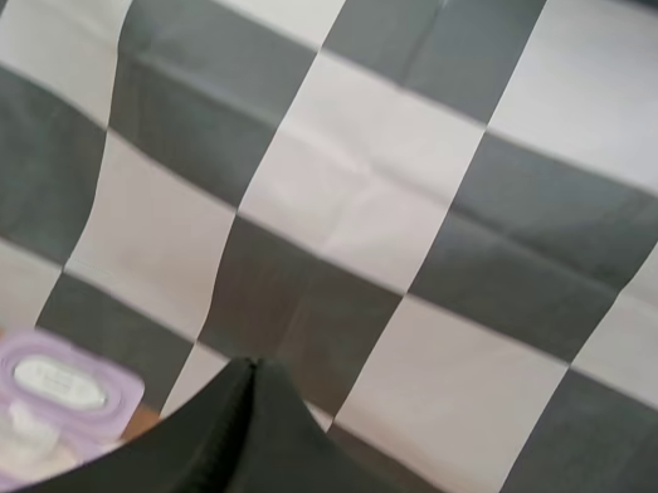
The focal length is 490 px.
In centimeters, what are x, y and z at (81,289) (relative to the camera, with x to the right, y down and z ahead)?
(-25.3, 4.4, 48.9)

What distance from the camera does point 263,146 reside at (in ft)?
1.342

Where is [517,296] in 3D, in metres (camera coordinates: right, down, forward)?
(0.159, 0.042, 0.414)

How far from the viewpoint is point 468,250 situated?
409 millimetres

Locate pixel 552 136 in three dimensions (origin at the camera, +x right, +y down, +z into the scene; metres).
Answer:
(0.186, -0.092, 0.409)

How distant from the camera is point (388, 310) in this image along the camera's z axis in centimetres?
42.3

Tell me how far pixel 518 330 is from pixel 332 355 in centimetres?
16.4

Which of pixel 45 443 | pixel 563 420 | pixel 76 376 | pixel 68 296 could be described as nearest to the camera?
pixel 45 443

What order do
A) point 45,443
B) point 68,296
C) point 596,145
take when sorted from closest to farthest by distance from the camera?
point 45,443
point 596,145
point 68,296

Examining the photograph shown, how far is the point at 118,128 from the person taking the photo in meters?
0.440

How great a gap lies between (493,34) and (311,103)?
168mm

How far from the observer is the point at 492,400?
0.439 meters

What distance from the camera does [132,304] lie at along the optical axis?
19.20 inches

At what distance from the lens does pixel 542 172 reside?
40.7cm

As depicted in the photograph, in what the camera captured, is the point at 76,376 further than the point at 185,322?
No

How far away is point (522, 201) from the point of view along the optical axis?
406 millimetres

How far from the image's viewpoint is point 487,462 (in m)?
0.452

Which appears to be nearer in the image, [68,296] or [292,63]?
[292,63]

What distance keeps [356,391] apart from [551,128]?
287 millimetres

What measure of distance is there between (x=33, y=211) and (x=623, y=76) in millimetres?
560

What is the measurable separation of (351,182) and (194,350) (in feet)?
0.762

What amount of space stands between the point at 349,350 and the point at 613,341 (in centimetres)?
22.6

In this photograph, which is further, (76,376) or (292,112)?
(292,112)
